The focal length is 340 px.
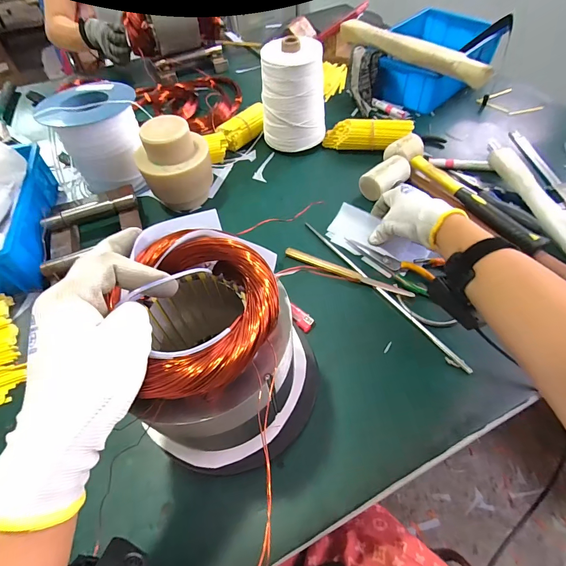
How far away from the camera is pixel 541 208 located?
0.496m

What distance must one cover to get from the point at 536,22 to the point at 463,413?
5.237 ft

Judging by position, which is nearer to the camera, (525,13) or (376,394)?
(376,394)

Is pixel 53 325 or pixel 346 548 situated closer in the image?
pixel 53 325

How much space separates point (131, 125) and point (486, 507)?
4.128ft

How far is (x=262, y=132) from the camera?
66.8cm

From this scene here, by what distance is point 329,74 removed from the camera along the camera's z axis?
2.679 ft

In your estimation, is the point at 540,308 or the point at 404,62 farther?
the point at 404,62

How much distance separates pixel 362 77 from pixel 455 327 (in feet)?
1.869

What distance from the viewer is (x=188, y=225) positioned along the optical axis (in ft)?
0.967

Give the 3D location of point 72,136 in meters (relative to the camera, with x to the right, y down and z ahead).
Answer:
(-0.324, -0.226, 0.524)

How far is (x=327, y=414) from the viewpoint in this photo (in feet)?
1.212

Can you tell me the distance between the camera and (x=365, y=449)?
0.348m

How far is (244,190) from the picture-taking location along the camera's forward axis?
0.601 m

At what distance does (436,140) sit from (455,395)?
1.639 ft

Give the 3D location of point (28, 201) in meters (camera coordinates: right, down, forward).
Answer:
(-0.371, -0.119, 0.496)

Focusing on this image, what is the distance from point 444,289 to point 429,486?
868 mm

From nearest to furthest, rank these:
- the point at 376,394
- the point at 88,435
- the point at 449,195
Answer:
the point at 88,435, the point at 376,394, the point at 449,195

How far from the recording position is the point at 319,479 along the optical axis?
0.337 metres

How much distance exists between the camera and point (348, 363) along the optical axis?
404 mm

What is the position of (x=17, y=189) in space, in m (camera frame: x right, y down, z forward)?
(-0.375, -0.132, 0.480)

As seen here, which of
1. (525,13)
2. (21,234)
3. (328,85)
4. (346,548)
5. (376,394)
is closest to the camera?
(376,394)

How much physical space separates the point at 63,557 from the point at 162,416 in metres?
0.089
